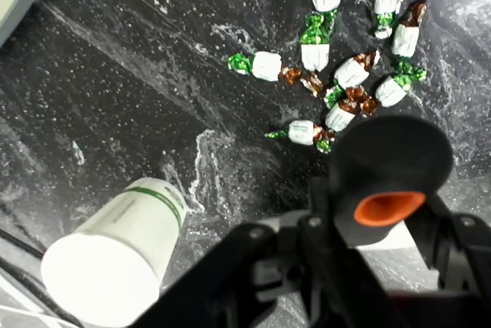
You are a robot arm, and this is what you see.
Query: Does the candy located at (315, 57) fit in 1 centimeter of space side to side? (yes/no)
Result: No.
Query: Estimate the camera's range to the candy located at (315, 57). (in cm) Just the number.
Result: 30.0
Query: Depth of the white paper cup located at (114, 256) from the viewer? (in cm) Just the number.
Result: 28.0
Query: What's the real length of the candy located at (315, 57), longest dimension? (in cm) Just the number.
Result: 4.3
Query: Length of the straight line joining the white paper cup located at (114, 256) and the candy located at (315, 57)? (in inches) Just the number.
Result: 8.1
